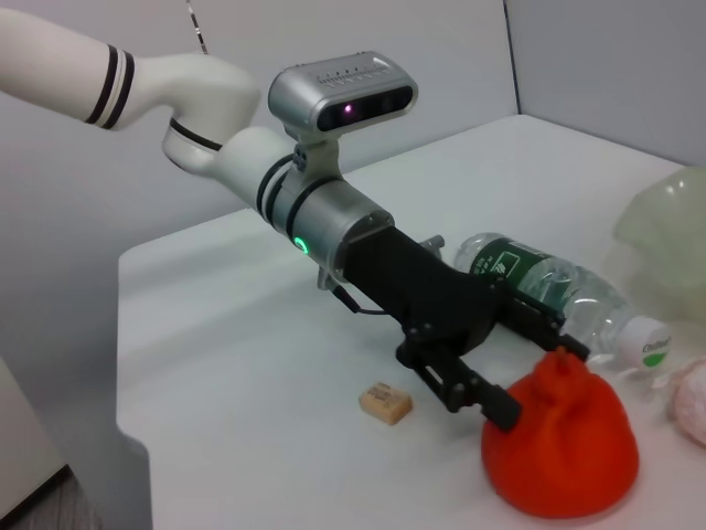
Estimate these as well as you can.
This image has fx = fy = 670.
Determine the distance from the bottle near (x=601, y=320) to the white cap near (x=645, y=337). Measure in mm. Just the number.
32
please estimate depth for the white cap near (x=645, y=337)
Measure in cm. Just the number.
40.8
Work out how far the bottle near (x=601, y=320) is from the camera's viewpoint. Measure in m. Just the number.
0.435
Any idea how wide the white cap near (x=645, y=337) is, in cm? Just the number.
3.1
